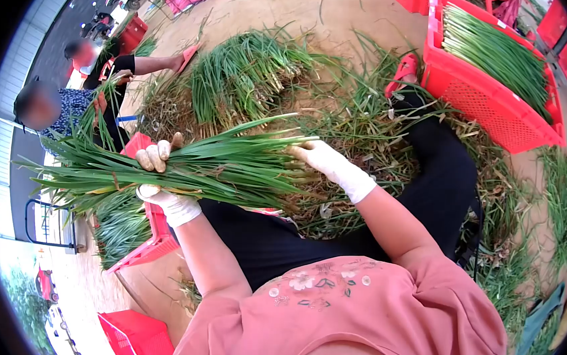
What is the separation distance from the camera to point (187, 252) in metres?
0.308

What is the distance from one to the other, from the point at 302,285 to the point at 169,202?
232 mm

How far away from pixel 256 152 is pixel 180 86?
0.941 m

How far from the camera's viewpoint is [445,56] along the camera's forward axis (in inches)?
13.49

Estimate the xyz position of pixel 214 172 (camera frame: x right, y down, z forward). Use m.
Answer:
(-0.101, -0.007, 0.288)

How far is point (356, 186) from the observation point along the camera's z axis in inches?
13.62

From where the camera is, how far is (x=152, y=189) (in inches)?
9.11

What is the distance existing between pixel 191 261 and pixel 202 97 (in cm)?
79.0

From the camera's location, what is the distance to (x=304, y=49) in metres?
0.760

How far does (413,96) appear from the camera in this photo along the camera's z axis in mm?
530

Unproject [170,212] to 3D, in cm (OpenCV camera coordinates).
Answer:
(-18.6, 5.8, 29.8)

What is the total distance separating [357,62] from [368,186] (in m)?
0.628

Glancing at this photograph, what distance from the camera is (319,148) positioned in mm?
389

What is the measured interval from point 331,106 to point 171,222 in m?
0.648

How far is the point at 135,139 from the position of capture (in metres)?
0.622

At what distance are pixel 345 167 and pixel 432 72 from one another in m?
0.423

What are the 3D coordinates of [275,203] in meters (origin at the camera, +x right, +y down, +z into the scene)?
(-0.016, 0.053, 0.424)

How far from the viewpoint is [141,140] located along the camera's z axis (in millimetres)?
601
